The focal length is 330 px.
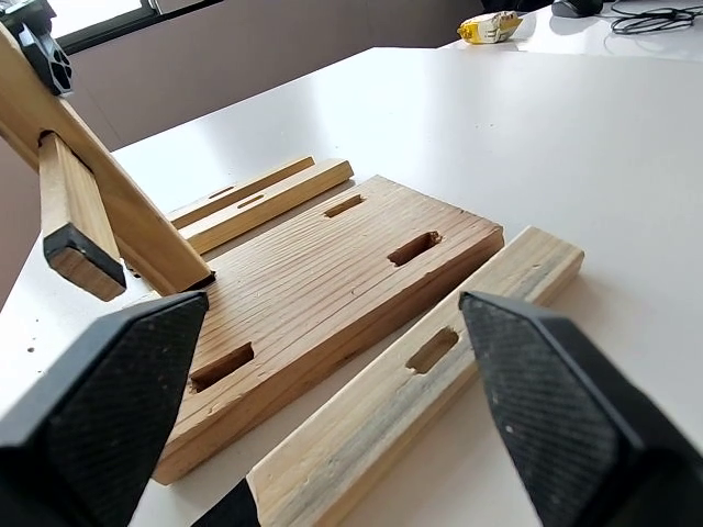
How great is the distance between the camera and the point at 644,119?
30.1 cm

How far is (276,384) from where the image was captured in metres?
0.173

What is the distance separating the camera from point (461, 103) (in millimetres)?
440

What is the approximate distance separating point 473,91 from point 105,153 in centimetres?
45.9

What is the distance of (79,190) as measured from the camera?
15.6 centimetres

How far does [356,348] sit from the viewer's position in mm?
190

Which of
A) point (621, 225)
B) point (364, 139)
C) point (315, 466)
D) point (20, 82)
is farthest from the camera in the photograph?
point (364, 139)

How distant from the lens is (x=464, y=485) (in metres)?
0.133

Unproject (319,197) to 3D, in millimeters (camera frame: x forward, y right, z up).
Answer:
(347, -23, 89)

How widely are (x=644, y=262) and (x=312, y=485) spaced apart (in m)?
0.212

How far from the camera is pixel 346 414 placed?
0.481 ft

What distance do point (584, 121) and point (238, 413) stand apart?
1.304ft

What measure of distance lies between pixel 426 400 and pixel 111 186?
21.0cm

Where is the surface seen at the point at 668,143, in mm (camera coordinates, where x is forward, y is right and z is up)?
(265, 264, 112)

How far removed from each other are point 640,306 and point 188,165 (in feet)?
1.935

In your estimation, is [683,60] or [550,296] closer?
[550,296]

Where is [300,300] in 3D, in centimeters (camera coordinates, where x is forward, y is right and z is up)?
(20.5, -2.5, -1.1)

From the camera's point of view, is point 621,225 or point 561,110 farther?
point 561,110

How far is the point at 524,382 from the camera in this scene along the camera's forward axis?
0.070 m

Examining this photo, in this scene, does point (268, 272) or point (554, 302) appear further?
point (268, 272)

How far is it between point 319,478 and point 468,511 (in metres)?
0.058

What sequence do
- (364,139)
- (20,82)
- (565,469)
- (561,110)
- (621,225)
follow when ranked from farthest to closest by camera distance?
(364,139), (561,110), (621,225), (20,82), (565,469)

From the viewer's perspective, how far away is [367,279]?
0.666ft
